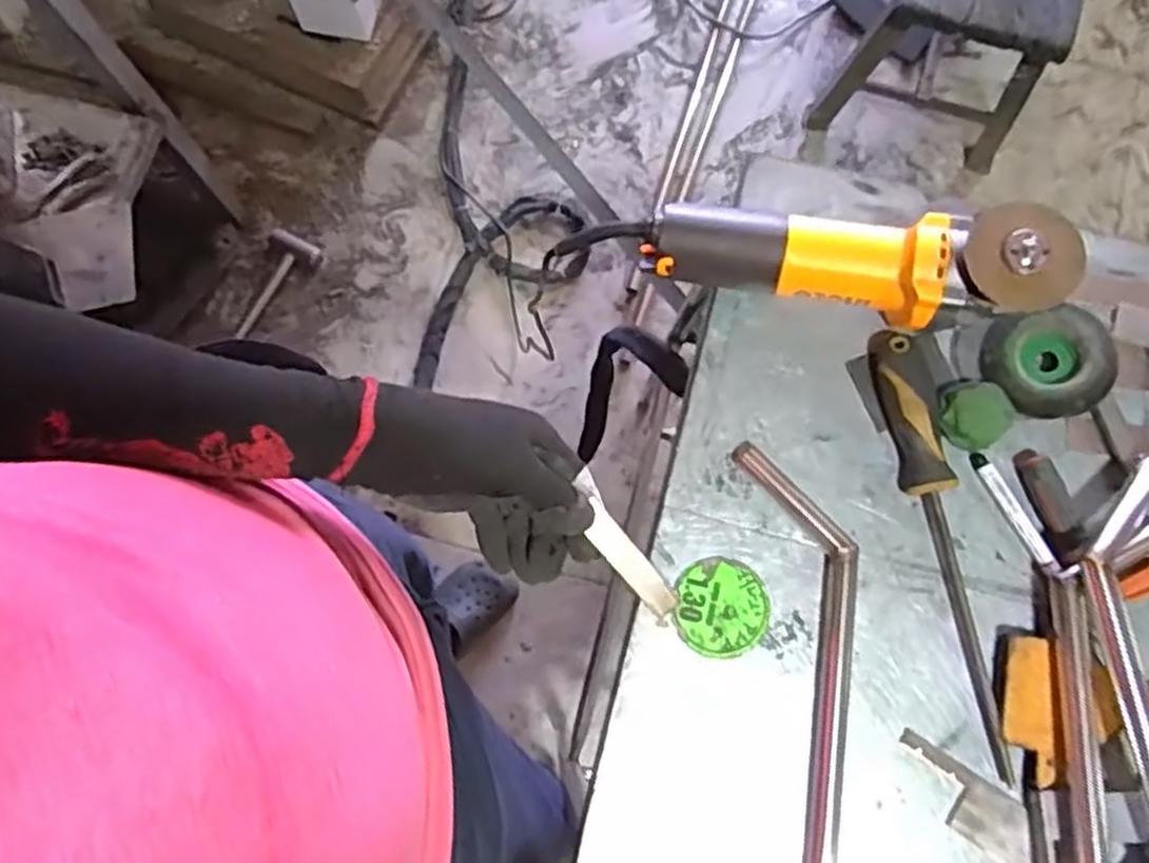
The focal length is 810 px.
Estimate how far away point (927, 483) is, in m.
0.543
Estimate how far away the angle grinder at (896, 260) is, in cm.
54.9
